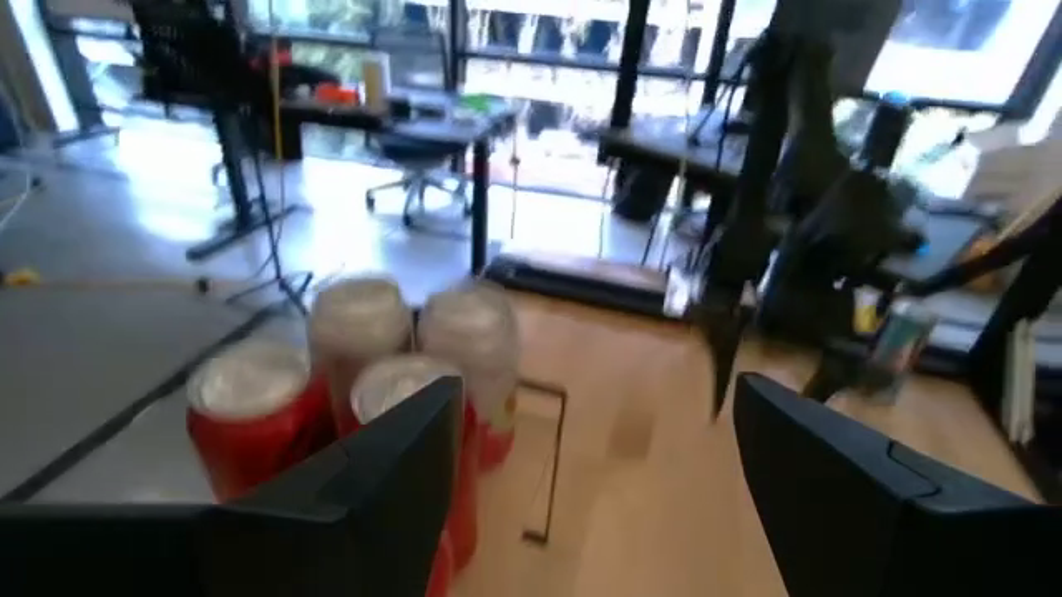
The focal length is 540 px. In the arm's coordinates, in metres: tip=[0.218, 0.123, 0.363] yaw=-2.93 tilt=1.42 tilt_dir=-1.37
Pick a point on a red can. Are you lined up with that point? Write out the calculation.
Red can: pixel (259, 413)
Going straight down, the gripper lands: below the picture
Offset right in the picture ≈ -0.132 m
Offset up in the picture ≈ 0.105 m
Picture right, in the arm's axes = (cos(yaw), sin(yaw)) = (cos(-2.93), sin(-2.93)) = (-0.978, -0.210)
Picture up, in the arm's axes = (-sin(yaw), cos(yaw)) = (0.210, -0.978)
Move = offset right · picture right + offset up · picture up = -0.132 · (-0.978, -0.210) + 0.105 · (0.210, -0.978) = (0.151, -0.075) m
New position = tip + move = (0.218, 0.123) + (0.151, -0.075) = (0.369, 0.048) m
Distance to move = √(0.151² + (-0.075)²) = 0.169 m
Lined up (within 0.02 m)? 0.169 ≥ 0.02, so no
